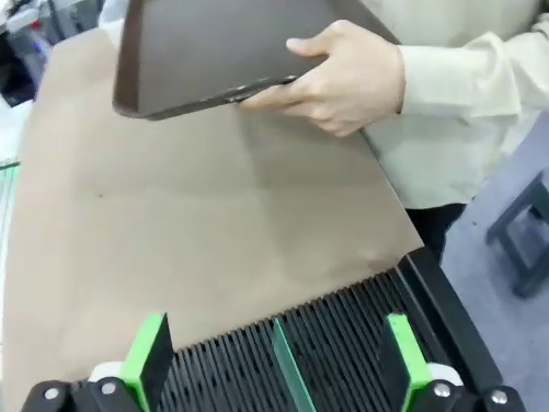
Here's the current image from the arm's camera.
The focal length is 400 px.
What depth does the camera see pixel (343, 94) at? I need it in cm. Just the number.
31.7
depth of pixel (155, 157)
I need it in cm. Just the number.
61.1
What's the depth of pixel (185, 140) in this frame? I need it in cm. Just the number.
62.3
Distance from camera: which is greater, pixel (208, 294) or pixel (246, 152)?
pixel (246, 152)
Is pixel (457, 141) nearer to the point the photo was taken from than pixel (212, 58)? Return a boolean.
False
